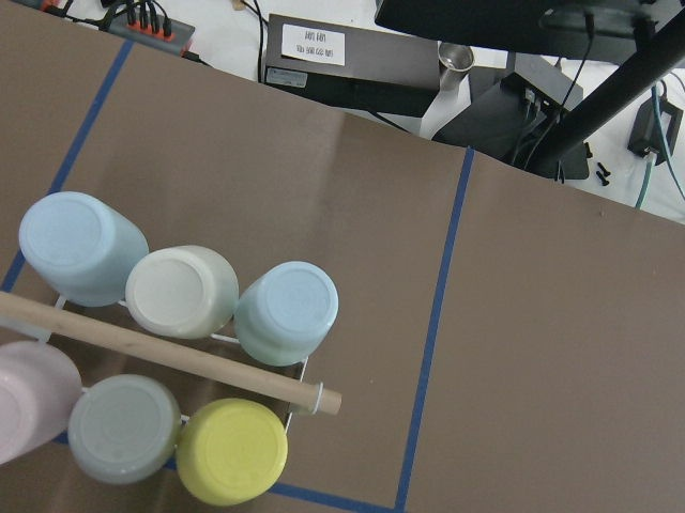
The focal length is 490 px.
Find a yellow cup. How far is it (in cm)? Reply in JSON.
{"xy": [231, 453], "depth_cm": 29.7}
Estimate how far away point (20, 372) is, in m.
0.292
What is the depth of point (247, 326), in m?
0.352
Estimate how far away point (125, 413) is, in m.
0.296
